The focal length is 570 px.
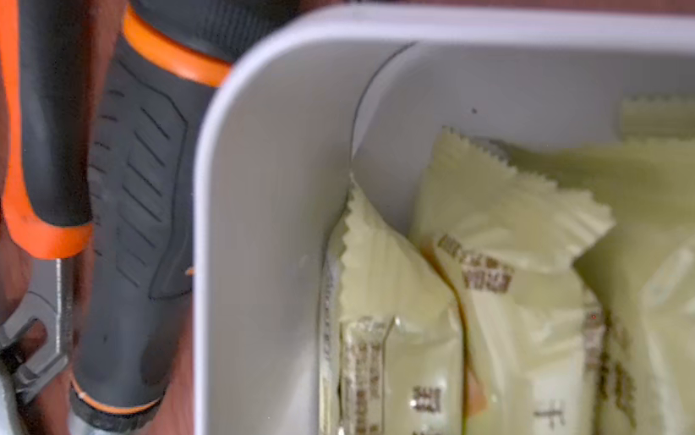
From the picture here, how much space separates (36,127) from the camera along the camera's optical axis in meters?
0.153

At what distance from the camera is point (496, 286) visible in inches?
3.32

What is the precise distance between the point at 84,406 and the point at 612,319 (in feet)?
0.442

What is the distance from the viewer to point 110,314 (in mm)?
143

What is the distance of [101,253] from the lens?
0.451ft

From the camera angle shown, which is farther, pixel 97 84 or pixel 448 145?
pixel 97 84

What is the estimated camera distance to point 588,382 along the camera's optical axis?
8.1 cm

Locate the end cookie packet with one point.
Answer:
[385,370]

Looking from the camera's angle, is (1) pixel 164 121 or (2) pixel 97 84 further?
(2) pixel 97 84

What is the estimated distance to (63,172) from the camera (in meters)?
0.156

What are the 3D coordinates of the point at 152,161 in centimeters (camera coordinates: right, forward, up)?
(-3.9, 12.0, 1.0)

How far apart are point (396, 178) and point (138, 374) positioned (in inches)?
3.21

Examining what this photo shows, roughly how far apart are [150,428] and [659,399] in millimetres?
142

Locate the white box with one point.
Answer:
(261, 262)

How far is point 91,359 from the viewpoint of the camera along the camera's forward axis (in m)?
0.149

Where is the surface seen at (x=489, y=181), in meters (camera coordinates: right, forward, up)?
(0.024, 0.095, 0.006)

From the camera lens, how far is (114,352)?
14.5 cm

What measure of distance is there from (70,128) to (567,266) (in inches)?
5.19
